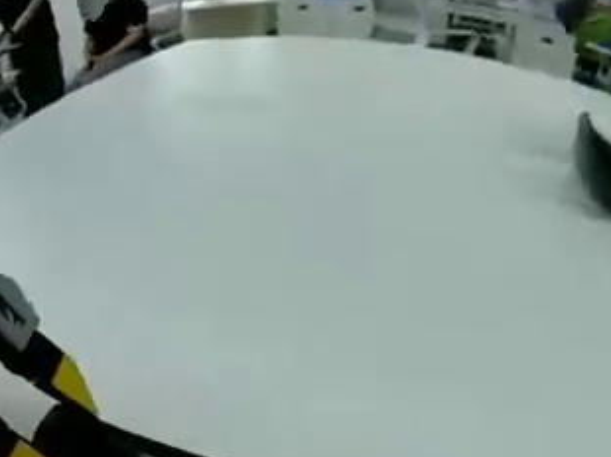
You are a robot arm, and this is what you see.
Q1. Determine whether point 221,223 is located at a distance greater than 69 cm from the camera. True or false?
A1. false

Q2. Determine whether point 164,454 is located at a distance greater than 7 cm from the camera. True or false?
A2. true

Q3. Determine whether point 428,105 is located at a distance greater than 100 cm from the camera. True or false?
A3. false

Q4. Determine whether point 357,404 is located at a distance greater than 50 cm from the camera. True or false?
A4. false

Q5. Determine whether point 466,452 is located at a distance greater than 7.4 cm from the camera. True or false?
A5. true

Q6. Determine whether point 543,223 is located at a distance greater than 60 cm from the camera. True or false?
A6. false

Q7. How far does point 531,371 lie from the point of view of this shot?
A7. 21.9 cm

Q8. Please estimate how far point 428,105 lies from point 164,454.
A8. 57.8 cm

